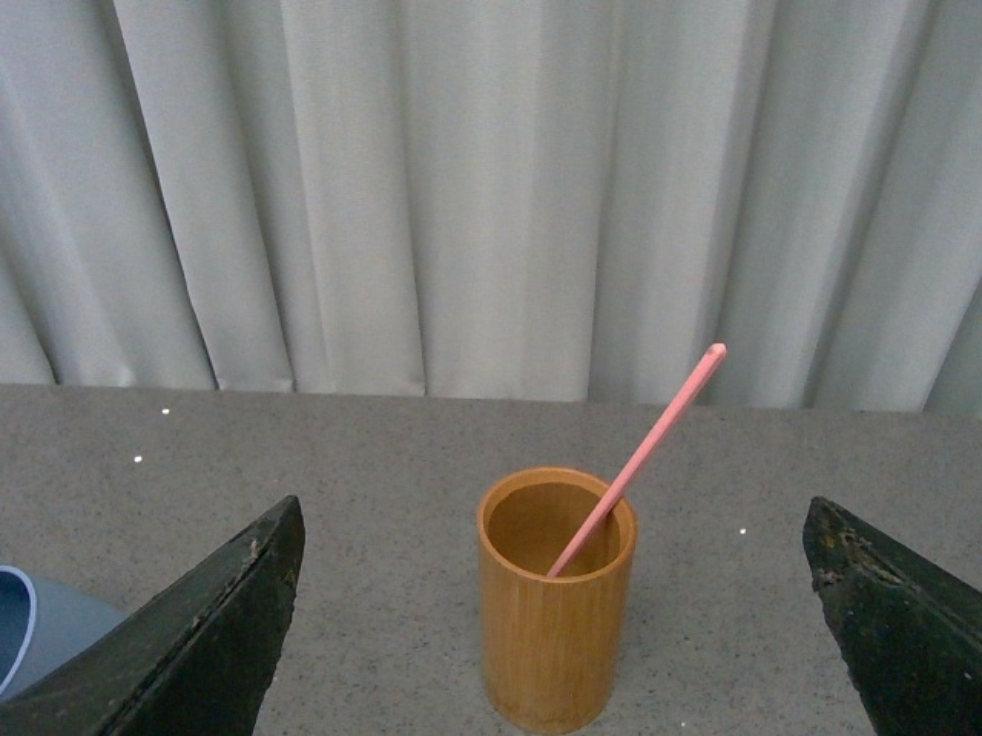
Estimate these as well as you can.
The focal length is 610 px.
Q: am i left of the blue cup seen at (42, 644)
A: Nope
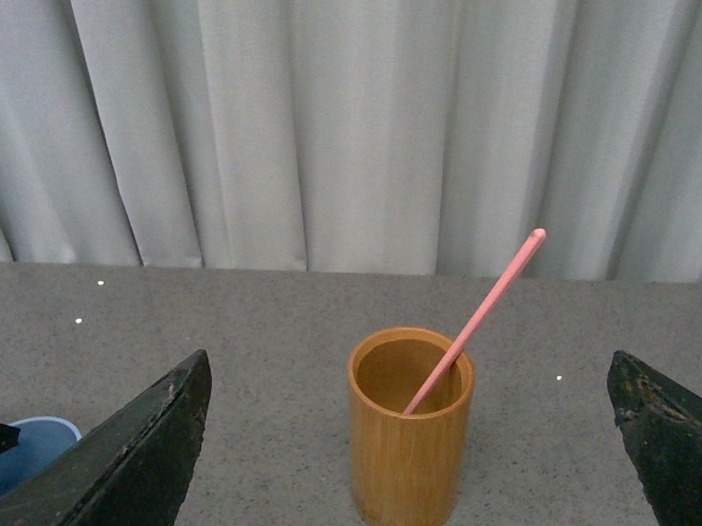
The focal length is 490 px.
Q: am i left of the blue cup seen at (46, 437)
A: Nope
